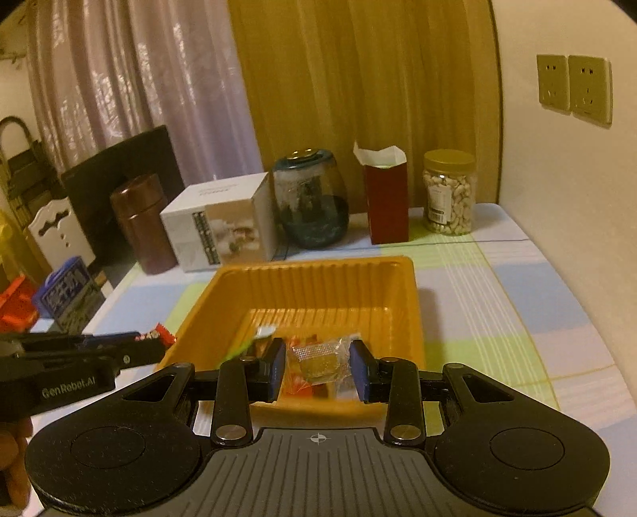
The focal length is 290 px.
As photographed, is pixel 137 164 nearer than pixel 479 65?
No

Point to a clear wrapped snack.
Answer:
[319, 360]

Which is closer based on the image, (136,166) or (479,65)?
(479,65)

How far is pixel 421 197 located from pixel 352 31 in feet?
1.19

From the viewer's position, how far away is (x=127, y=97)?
3.677ft

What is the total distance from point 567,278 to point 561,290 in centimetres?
3.1

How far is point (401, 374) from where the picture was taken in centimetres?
8.5

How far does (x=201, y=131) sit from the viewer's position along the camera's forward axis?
4.182ft

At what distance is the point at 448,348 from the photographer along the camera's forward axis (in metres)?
0.31

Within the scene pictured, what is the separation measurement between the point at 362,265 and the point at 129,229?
0.45 m

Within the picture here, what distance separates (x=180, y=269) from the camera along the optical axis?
55.7 centimetres

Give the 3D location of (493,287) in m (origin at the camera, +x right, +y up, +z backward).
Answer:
(0.251, -0.016, -0.372)

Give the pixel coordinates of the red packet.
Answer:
[159, 334]

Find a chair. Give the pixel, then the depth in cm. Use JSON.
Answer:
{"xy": [89, 182], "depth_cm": 66.8}

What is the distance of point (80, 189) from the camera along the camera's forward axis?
0.68m

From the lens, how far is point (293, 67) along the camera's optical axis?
1.460 feet

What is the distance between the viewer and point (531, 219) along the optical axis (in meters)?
0.44

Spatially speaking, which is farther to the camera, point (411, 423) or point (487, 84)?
point (487, 84)

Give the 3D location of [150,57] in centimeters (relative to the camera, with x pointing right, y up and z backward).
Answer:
(-84.6, 111.0, -102.8)

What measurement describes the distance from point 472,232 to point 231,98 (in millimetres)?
1250
